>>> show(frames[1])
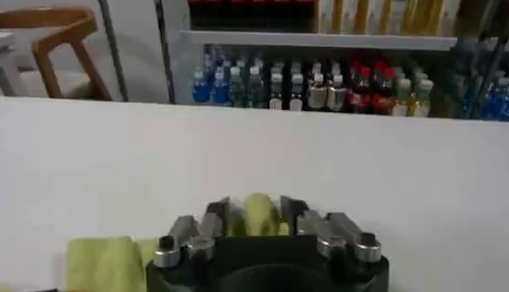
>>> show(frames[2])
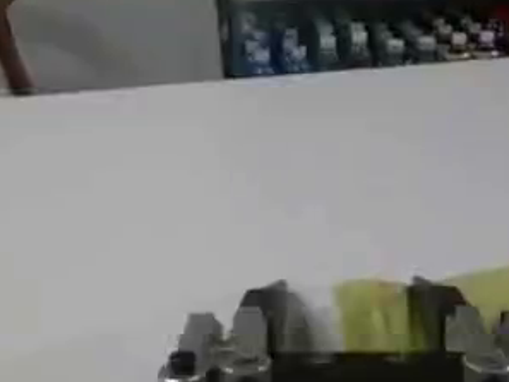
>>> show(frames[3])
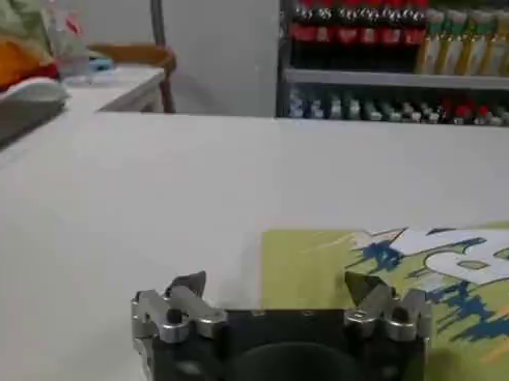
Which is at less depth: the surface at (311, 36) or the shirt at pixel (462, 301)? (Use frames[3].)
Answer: the shirt at pixel (462, 301)
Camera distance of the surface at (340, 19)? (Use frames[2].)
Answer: 127.7cm
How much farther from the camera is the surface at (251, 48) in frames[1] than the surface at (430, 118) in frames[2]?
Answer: 75.6cm
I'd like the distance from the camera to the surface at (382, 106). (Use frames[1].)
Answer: 103.5cm
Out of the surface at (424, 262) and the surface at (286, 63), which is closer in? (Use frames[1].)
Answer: the surface at (424, 262)
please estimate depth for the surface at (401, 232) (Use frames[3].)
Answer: 30.0cm
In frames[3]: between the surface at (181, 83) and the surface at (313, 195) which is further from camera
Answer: the surface at (181, 83)
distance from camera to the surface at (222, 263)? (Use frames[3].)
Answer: 27.0cm
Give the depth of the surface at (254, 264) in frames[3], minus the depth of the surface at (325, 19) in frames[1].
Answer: -68.8cm
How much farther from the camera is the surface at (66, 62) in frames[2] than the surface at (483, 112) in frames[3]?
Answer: 51.0cm
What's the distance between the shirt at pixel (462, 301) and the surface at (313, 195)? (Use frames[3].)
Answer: 16.6cm
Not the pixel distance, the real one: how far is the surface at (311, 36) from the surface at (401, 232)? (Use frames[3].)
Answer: 102.9cm
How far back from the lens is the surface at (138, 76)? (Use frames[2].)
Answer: 176.5cm
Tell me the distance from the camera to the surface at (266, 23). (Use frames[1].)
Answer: 99.1cm
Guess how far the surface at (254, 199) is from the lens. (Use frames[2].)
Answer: 29.9cm
